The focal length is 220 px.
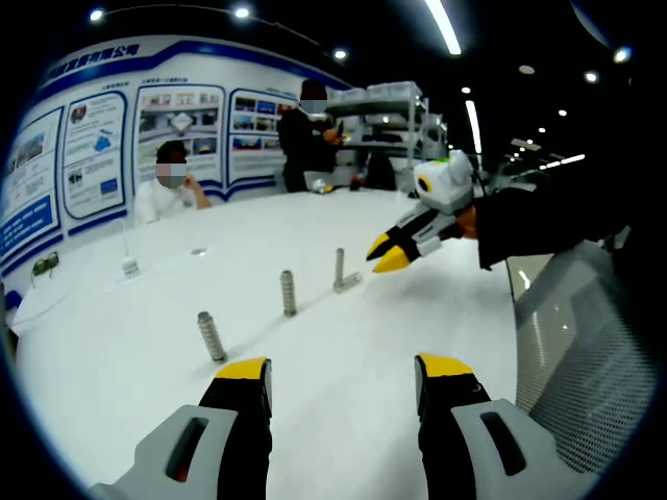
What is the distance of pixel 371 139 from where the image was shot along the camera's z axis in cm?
235.8

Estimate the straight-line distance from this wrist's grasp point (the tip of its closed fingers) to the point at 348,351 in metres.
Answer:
0.104

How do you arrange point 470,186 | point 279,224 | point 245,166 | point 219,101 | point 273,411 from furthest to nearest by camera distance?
point 245,166
point 219,101
point 279,224
point 470,186
point 273,411

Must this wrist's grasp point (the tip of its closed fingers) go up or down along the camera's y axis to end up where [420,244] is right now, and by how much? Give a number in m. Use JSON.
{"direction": "up", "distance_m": 0.074}

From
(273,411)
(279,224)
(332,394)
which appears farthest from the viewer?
(279,224)

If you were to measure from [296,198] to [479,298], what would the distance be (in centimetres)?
106.3

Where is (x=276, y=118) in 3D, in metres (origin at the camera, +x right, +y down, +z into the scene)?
(-0.753, -1.655, 2.211)

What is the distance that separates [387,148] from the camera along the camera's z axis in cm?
239.0

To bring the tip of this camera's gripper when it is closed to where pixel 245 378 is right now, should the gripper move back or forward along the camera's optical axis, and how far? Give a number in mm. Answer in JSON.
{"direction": "back", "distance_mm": 38}

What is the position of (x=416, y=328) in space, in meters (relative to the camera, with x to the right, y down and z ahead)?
(0.093, 0.088, 0.245)

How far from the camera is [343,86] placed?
289.8 cm

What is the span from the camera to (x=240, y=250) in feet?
1.470

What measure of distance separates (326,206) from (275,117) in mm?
2033

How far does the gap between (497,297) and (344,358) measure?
28.5cm

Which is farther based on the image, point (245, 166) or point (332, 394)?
point (245, 166)

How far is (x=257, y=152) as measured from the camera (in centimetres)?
219.8

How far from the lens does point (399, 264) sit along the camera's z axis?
28.8 cm

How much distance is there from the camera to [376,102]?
217.8cm

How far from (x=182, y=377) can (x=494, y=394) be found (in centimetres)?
30.1

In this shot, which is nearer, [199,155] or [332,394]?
[332,394]

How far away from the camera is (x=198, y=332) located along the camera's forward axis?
211 millimetres

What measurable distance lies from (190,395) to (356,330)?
19.2cm

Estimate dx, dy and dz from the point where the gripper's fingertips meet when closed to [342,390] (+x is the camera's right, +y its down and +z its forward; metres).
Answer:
(-0.001, 0.058, 0.051)

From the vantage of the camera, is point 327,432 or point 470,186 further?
point 470,186

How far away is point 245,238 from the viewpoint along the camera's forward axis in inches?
20.66

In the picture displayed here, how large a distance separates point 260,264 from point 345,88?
3.833m

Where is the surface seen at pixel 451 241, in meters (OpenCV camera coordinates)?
(0.325, -0.043, 0.581)
